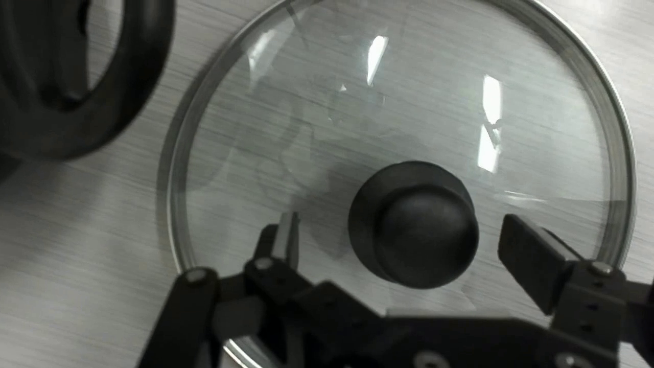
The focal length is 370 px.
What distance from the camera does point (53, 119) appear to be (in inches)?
3.73

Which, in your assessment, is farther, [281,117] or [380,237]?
[281,117]

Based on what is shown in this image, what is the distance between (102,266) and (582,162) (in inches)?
10.87

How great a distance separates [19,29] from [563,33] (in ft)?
0.749

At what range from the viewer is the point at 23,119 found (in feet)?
0.313

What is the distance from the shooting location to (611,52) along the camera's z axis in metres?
0.200

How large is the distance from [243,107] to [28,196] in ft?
0.426

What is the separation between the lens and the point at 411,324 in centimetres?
9.2

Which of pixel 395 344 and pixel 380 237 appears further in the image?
pixel 380 237

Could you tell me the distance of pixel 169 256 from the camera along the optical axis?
21.4 cm

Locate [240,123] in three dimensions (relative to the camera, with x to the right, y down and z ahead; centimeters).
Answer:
(-4.8, -3.4, 20.3)

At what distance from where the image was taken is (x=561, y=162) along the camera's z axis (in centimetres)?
20.8

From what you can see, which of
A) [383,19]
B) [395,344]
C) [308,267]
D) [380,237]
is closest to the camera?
[395,344]

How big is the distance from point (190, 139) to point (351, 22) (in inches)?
4.18

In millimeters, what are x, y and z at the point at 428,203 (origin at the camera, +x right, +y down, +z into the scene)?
(39, 7, 148)

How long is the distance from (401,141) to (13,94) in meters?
0.163

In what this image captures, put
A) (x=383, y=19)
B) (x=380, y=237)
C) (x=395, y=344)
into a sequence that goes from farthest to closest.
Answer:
1. (x=383, y=19)
2. (x=380, y=237)
3. (x=395, y=344)

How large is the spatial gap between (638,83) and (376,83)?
142 millimetres

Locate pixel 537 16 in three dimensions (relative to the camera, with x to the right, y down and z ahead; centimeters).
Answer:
(10.8, -8.8, 19.4)

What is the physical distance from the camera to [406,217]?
0.489 feet

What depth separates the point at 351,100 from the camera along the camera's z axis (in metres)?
0.201

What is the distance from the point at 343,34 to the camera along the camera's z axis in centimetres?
19.6

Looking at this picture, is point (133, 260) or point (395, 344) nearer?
point (395, 344)
